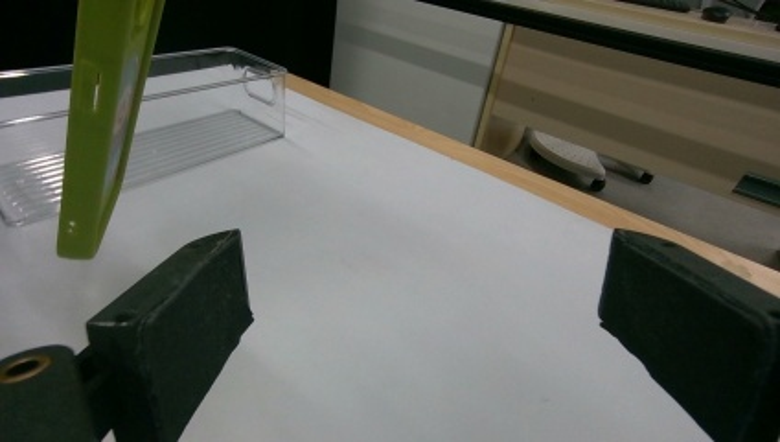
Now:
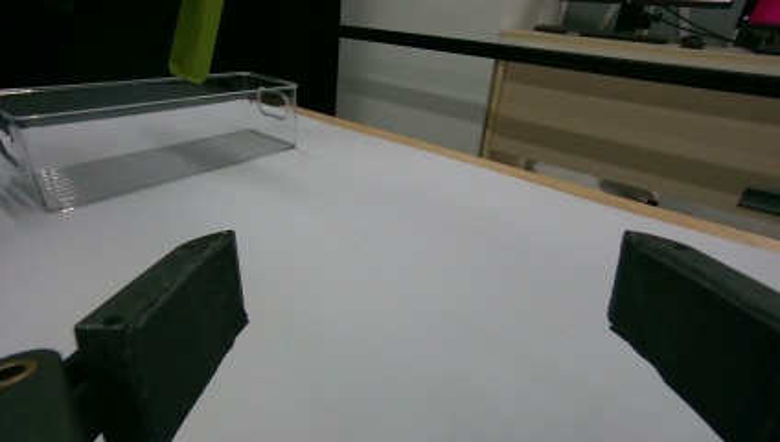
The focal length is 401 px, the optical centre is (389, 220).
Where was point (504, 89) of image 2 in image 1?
[511, 51]
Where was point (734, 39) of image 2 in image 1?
[758, 10]
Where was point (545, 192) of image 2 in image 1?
[543, 205]
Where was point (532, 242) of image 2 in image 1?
[525, 273]
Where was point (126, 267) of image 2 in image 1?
[96, 301]
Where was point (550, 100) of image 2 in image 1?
[557, 67]
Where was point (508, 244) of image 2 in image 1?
[500, 275]
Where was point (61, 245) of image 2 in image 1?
[25, 269]
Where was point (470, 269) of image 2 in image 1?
[458, 309]
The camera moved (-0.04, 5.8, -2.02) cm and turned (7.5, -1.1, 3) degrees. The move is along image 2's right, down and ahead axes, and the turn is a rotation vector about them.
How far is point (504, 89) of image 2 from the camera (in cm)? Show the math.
Match in image 1: (511, 51)
Lens distortion: small
Without the rotation = (511, 51) rotated by (-7.5, 1.1, -3) degrees = (506, 103)
Disparity in y = 103 - 89 = 14 px
Pixels from centre = 103 - 220 = -117 px
Depth = (focal length * move down - pixels from centre * move ahead) / disparity = (401 * 5.8 - (-117) * (-2.02)) / 14 = (2325.8 - 236.34) / 14 = 2089.46 / 14 = 149.2 cm
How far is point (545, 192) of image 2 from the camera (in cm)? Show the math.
Match in image 1: (543, 205)
Lens distortion: small
Without the rotation = (543, 205) rotated by (-7.5, 1.1, -3) degrees = (553, 249)
Disparity in y = 249 - 192 = 57 px
Pixels from centre = 249 - 220 = 29 px
Depth = (focal length * move down - pixels from centre * move ahead) / disparity = (401 * 5.8 - 29 * (-2.02)) / 57 = (2325.8 - (-58.58)) / 57 = 2384.38 / 57 = 41.8 cm
